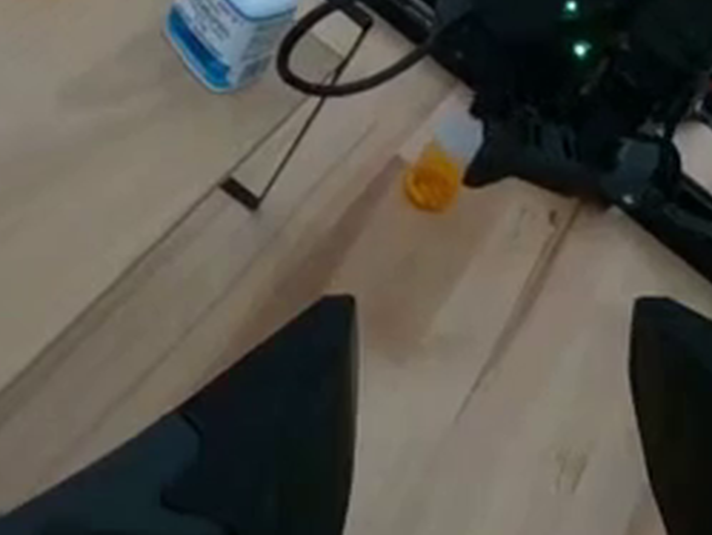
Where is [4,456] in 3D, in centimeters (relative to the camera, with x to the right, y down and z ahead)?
(-17.3, 9.2, 48.1)

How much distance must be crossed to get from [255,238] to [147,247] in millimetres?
210

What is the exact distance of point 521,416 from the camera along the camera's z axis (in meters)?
0.624

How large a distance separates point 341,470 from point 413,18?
0.711m

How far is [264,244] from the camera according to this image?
60.8 centimetres

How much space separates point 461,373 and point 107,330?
230mm

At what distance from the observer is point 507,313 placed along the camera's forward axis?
0.664m

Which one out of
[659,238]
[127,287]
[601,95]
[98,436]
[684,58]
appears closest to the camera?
[98,436]

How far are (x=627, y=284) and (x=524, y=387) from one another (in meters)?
0.154

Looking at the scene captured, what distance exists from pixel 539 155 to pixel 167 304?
243mm

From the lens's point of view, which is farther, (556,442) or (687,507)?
(556,442)

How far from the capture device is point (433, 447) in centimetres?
58.3

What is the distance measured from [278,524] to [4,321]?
312 mm

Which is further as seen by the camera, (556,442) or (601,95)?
(601,95)

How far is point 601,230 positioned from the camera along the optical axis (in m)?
0.750

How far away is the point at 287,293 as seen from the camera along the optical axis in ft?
1.959

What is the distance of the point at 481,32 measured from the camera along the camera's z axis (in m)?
0.538

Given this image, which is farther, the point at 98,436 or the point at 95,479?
the point at 98,436

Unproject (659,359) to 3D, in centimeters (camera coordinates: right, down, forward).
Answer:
(3.1, 0.9, 9.3)

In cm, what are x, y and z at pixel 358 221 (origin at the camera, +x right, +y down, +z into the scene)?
(0.3, -3.3, 65.1)

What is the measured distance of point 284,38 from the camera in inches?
17.65

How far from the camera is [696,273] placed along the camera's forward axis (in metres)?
0.772

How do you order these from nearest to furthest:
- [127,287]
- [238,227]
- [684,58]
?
[127,287], [238,227], [684,58]
